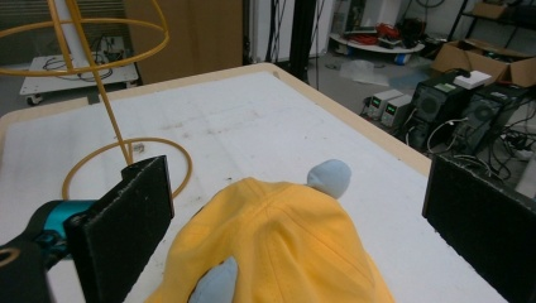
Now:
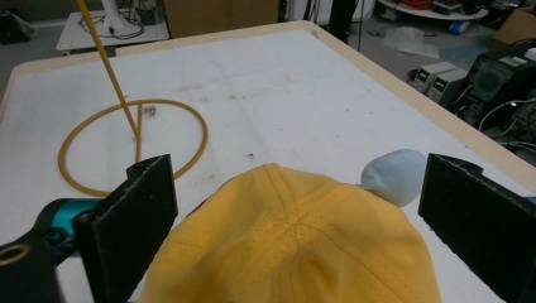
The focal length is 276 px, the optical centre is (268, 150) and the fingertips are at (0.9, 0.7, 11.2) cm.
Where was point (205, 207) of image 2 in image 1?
[204, 210]
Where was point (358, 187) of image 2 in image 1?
[305, 185]
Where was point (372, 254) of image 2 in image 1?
[316, 226]
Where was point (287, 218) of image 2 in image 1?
[261, 204]
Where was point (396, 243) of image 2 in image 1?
[330, 217]
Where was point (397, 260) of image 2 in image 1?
[332, 229]
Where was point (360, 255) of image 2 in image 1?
[309, 226]
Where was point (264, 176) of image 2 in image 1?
[244, 184]
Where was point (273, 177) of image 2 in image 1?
[250, 184]
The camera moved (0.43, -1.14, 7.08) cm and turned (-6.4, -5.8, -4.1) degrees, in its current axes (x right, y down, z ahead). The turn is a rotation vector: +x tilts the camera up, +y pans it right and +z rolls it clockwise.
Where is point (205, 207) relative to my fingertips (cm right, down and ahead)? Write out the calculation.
Match in image 1: (204, 210)
Lens distortion: small
Without the rotation = (204, 210) rotated by (6.4, 5.8, 4.1) degrees = (231, 174)
Disparity in y = 174 − 207 = -33 px
Pixels from centre = 174 − 150 = 24 px
Depth = (focal length × move down − pixels from centre × move ahead) / disparity = (276 × (-1.14) − 24 × 7.08) / (-33) = (-314.64 − 169.92) / (-33) = -484.56 / (-33) = 14.7 cm
Right of the camera = (x − centre x) × depth / focal length = (205 − 268) × 14.7 / 276 = -3.4 cm
Down from the camera = (y − centre y) × depth / focal length = (207 − 150) × 14.7 / 276 = 3.0 cm
Offset = (right, down, depth) − fingertips = (-3.4, 3.0, 14.7) − (0.9, 0.7, 11.2) = (-4.3, 2.3, 3.5) cm
Between the fingers? no
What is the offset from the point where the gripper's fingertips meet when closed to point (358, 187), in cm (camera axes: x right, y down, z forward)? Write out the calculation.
Match in image 1: (305, 185)
Lens distortion: small
Without the rotation = (305, 185) rotated by (6.4, 5.8, 4.1) degrees = (332, 158)
Disparity in y = 158 − 187 = -29 px
Pixels from centre = 158 − 150 = 8 px
Depth = (focal length × move down − pixels from centre × move ahead) / disparity = (276 × (-1.14) − 8 × 7.08) / (-29) = (-314.64 − 56.64) / (-29) = -371.28 / (-29) = 12.8 cm
Right of the camera = (x − centre x) × depth / focal length = (358 − 268) × 12.8 / 276 = 4.2 cm
Down from the camera = (y − centre y) × depth / focal length = (187 − 150) × 12.8 / 276 = 1.7 cm
Offset = (right, down, depth) − fingertips = (4.2, 1.7, 12.8) − (0.9, 0.7, 11.2) = (3.3, 1.0, 1.6) cm
Between the fingers? maybe
